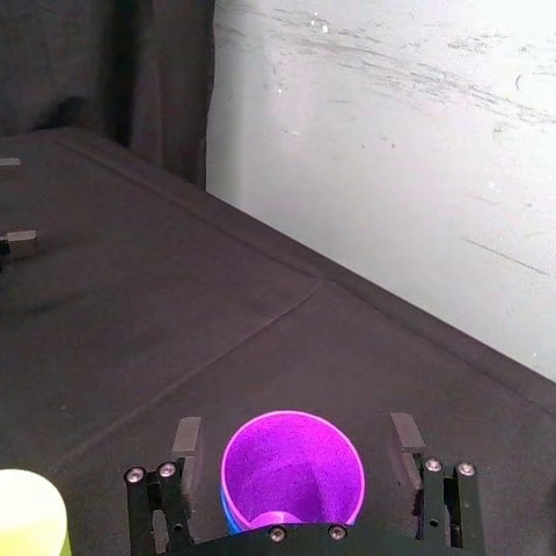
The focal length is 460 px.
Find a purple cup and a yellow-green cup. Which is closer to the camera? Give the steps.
Purple cup: pixel (291, 468), depth ≈ 25.5 cm
Yellow-green cup: pixel (8, 512), depth ≈ 21.0 cm
Compare the depths: 21.0 < 25.5
Closer: yellow-green cup
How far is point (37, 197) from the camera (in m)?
0.578
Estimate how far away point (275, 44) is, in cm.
77.4
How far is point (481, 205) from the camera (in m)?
0.623
